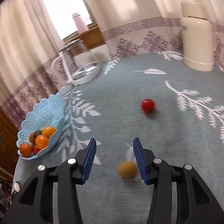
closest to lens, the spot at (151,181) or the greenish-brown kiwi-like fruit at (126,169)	spot at (151,181)
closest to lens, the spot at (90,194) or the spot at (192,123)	spot at (90,194)
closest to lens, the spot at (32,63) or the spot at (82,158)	spot at (82,158)
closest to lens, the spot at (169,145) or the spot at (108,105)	spot at (169,145)
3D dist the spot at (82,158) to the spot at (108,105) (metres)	0.194
